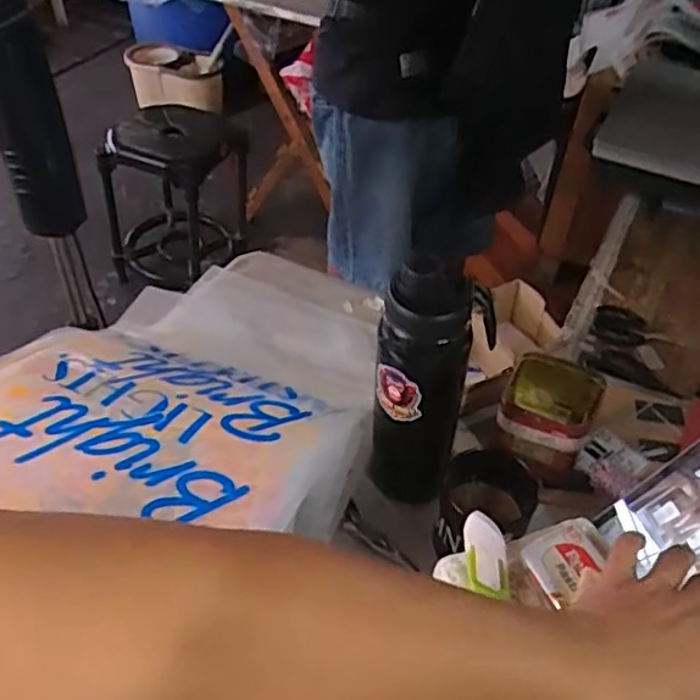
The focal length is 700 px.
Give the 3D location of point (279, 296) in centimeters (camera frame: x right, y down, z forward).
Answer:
(-9.1, -6.9, 90.9)

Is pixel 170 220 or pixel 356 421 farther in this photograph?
pixel 170 220

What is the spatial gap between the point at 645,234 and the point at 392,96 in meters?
0.470

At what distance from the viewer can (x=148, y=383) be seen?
0.649 metres

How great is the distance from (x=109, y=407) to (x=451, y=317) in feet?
1.013

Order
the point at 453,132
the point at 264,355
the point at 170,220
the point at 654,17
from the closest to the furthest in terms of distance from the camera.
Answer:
the point at 264,355 < the point at 453,132 < the point at 654,17 < the point at 170,220

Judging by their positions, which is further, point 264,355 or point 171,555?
point 264,355

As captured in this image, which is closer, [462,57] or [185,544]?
[185,544]

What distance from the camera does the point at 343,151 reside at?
1276 millimetres

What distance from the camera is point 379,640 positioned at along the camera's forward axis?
328mm

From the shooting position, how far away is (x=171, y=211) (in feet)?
6.826

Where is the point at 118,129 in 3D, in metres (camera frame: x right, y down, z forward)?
(-0.620, -0.590, 1.885)

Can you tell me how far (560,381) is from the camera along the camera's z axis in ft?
2.432

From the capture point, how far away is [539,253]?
2.085 m

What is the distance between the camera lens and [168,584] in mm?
289

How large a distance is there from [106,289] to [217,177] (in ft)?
1.546

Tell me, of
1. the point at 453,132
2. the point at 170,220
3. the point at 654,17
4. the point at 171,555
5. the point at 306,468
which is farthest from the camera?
the point at 170,220

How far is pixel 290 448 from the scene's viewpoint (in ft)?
1.947

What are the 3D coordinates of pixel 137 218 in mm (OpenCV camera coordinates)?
(-710, -437, 2345)

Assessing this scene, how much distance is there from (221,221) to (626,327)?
1.608 meters

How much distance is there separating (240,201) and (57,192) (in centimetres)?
104.9

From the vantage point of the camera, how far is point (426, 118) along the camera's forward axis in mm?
1237

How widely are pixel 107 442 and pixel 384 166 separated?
0.862 m
